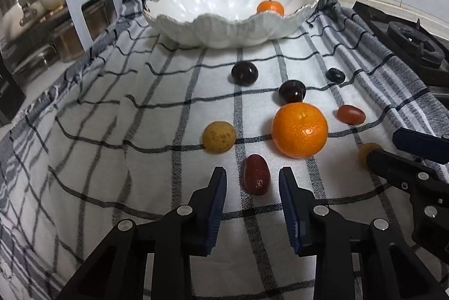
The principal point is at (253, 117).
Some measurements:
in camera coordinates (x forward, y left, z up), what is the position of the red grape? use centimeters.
13.7, -0.3, -3.8
